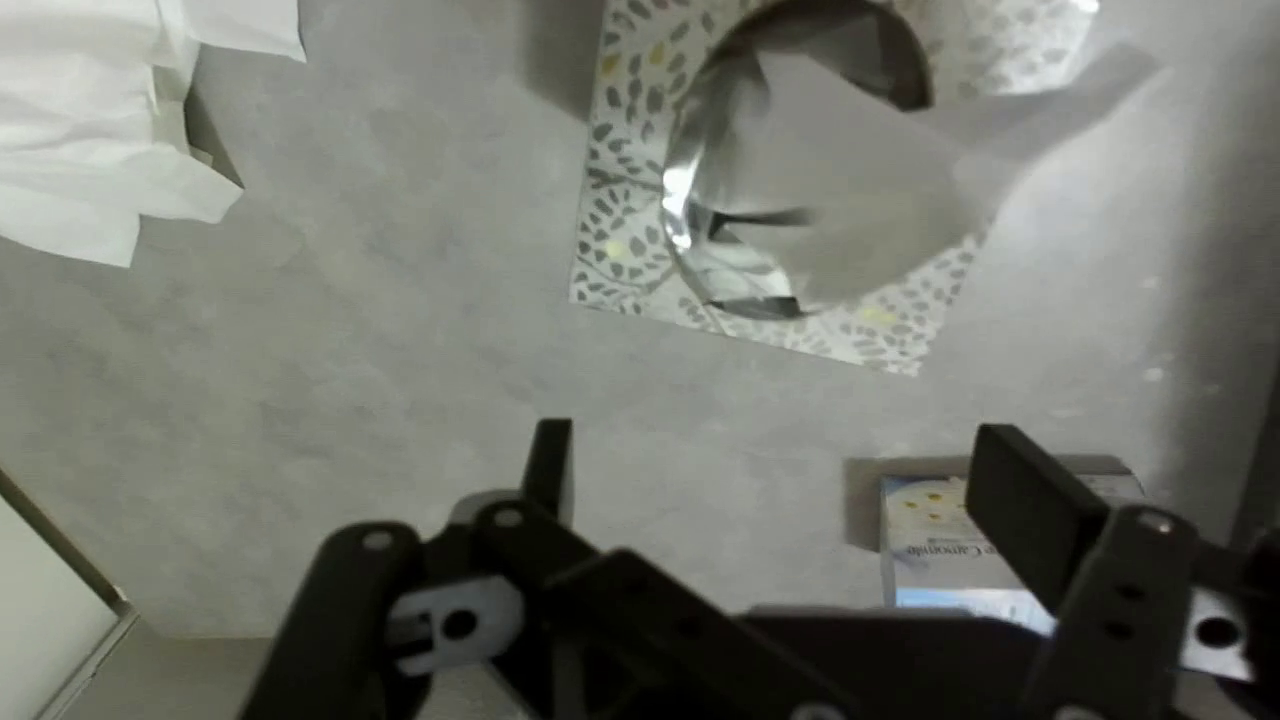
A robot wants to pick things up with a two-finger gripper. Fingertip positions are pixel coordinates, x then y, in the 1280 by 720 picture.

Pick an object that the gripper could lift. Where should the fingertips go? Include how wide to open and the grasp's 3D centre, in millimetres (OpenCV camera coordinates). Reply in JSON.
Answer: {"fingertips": [[814, 40], [1032, 213]], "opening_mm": 53, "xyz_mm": [52, -42, 133]}

